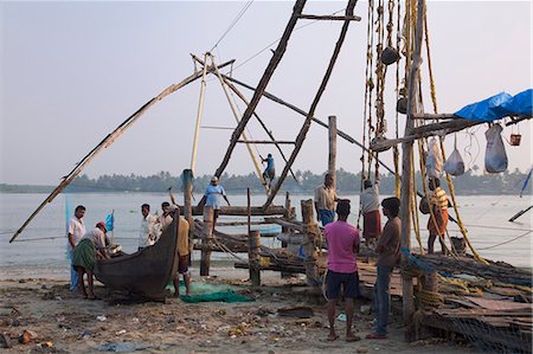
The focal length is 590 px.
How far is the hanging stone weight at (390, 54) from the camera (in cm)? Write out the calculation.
Endpoints: (388, 46), (388, 65)
Physical size ~ 31.7 cm
Size in the image = 65 - 46 = 19 px
Distance from the camera = focal length * physical size / size in the image = 590 * 31.7 / 19 = 984.4 cm
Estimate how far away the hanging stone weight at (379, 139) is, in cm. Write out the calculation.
Endpoints: (369, 147), (391, 147)
Physical size ~ 31.3 cm
Size in the image = 391 - 369 = 22 px
Distance from the camera = focal length * physical size / size in the image = 590 * 31.3 / 22 = 839.4 cm
